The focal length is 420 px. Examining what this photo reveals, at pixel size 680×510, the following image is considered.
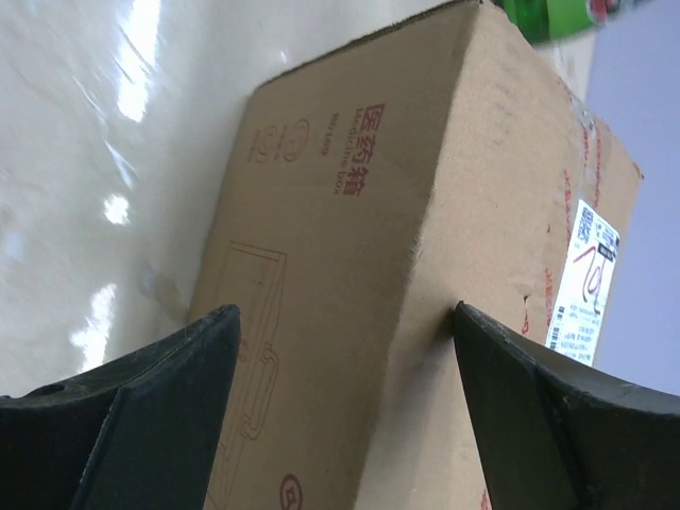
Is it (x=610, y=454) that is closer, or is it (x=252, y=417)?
(x=610, y=454)

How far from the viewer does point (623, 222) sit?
0.766 ft

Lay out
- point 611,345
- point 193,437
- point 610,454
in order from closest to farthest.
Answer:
1. point 610,454
2. point 193,437
3. point 611,345

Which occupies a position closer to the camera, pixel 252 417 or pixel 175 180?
pixel 252 417

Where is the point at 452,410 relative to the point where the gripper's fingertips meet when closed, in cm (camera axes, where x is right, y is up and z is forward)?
(3.9, -3.7, 0.4)

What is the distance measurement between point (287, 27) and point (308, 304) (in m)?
0.225

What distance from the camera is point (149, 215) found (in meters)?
0.254

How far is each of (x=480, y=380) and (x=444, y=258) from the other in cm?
4.2

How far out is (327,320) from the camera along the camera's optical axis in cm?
15.4

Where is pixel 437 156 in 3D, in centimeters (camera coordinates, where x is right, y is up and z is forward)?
(2.8, 3.3, 13.3)

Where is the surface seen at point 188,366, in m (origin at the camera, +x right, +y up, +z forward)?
(-0.038, -0.025, 0.098)

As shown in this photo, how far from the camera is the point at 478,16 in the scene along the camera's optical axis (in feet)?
0.444

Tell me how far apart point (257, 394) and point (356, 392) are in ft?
0.200

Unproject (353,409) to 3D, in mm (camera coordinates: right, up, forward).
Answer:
(2, -48, 135)

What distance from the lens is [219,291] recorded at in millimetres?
236

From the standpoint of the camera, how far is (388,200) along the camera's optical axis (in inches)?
5.70

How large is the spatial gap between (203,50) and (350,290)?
0.204 m

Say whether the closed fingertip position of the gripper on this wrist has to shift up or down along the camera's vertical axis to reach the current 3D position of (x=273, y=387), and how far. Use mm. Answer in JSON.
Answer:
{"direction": "down", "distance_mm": 33}

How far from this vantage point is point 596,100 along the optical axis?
23.41 inches

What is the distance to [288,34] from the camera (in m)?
0.295

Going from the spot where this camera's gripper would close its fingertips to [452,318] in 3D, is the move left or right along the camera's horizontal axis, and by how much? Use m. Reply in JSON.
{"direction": "right", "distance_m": 0.038}

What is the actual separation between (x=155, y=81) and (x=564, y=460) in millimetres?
272

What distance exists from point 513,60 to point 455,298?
0.088 meters

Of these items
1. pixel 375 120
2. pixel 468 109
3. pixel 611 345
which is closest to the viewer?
pixel 468 109

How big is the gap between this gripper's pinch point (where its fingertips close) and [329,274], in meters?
0.017

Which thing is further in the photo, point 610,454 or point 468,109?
point 468,109

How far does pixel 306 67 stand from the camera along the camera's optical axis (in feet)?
0.721
